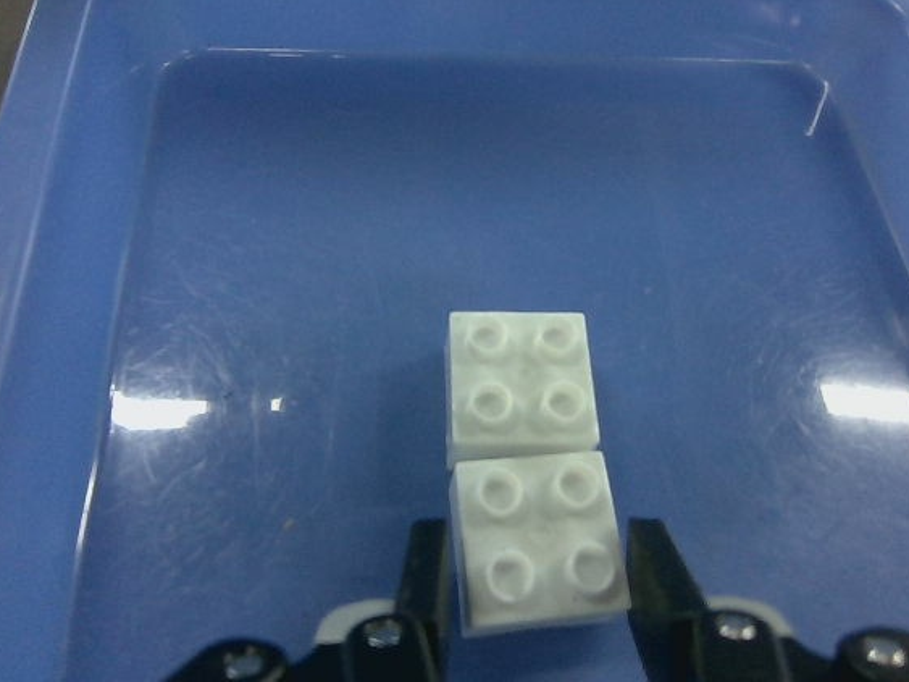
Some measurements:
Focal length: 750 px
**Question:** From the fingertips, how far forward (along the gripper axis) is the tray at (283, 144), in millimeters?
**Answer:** Around 67 mm to go.

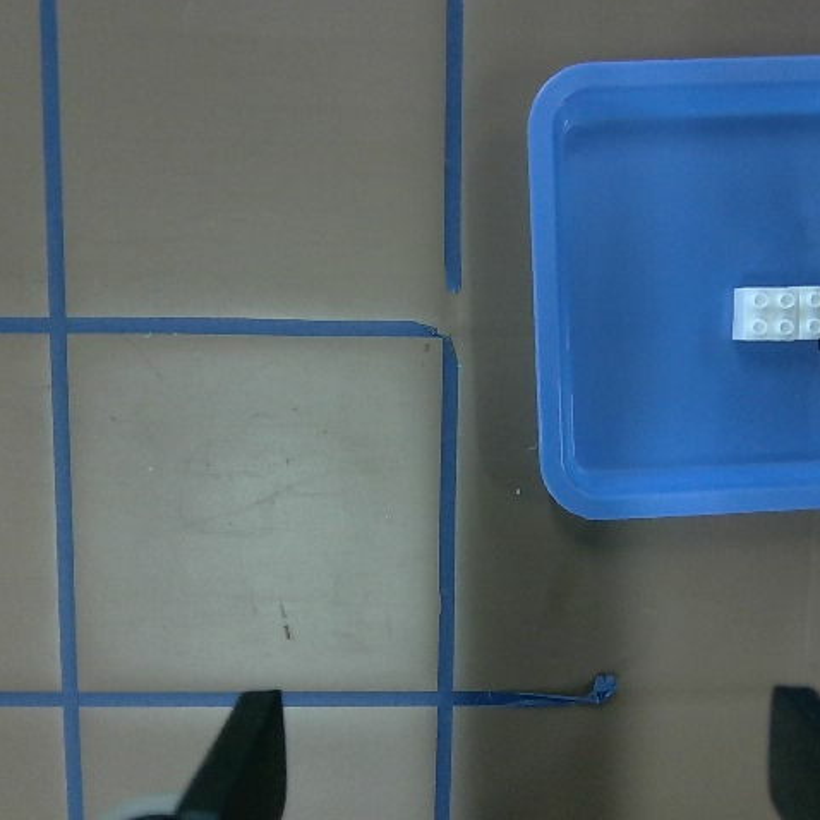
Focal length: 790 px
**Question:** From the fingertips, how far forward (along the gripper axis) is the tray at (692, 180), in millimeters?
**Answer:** Around 351 mm to go.

